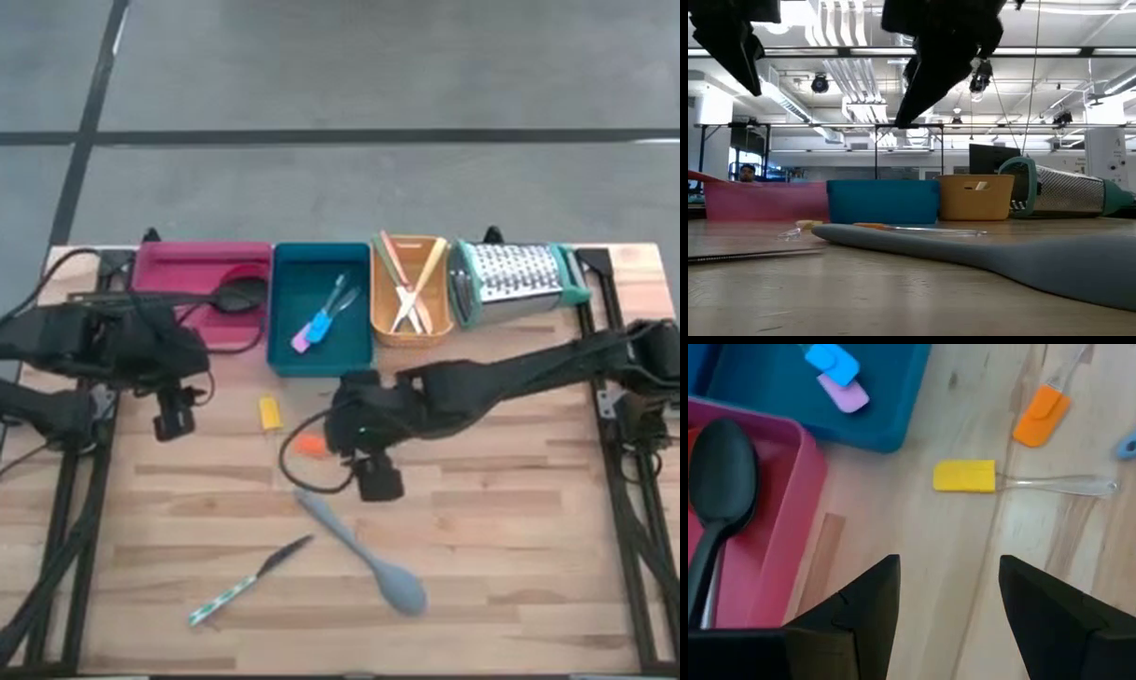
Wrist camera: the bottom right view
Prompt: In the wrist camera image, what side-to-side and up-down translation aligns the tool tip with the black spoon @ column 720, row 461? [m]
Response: 0.205 metres to the left; 0.005 metres up

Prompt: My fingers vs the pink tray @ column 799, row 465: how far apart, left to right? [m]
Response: 0.115 metres to the left

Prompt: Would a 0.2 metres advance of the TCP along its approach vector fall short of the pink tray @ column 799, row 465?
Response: no

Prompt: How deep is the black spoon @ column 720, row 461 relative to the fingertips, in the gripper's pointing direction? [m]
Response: 0.189 metres

